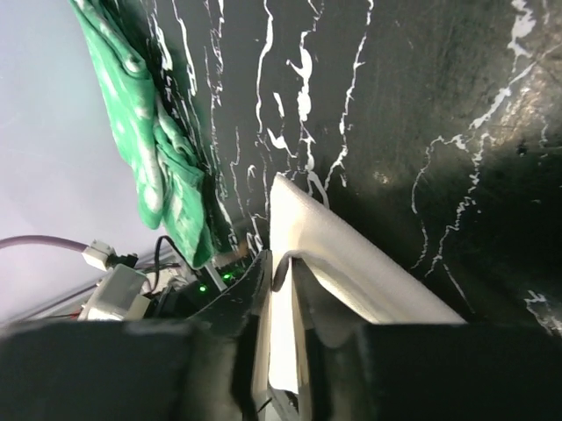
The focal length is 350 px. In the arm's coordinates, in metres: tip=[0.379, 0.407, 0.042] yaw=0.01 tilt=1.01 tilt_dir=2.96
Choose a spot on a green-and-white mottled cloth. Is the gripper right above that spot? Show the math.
Green-and-white mottled cloth: at (151, 142)
Where the gripper would land: (299, 249)
Gap right in the picture ≈ -0.235 m
Gap up in the picture ≈ -0.051 m, ignoring height (the point only appears above the landing spot because of the viewpoint)
Picture right, in the arm's axes = (cos(yaw), sin(yaw)) = (cos(0.01), sin(0.01)) = (1.000, 0.010)
Picture up, in the arm's axes = (-sin(yaw), cos(yaw)) = (-0.010, 1.000)
Move = gap right × picture right + gap up × picture up = -0.235 × (1.000, 0.010) + (-0.051) × (-0.010, 1.000) = (-0.234, -0.053) m
Target = tip + move = (0.379, 0.407) + (-0.234, -0.053) = (0.145, 0.354) m
Distance to move = √((-0.234)² + (-0.053)²) = 0.240 m
Lined up (within 0.02 m)? 0.240 ≥ 0.02, so no
